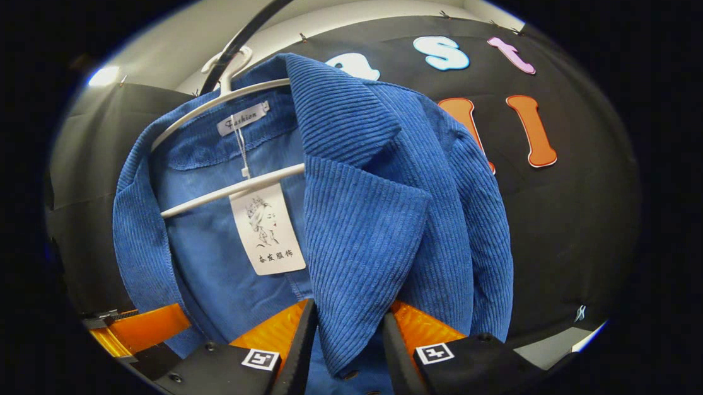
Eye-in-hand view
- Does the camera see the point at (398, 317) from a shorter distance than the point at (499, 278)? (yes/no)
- Yes
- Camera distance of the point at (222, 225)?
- 14.1 centimeters
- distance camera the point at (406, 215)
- 8.7 centimeters
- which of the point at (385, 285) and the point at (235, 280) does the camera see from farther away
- The point at (235, 280)
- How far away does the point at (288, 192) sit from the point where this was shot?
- 13.7 centimeters
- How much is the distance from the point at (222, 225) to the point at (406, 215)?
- 14.3 centimeters
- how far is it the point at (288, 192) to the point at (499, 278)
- 18.6 centimeters
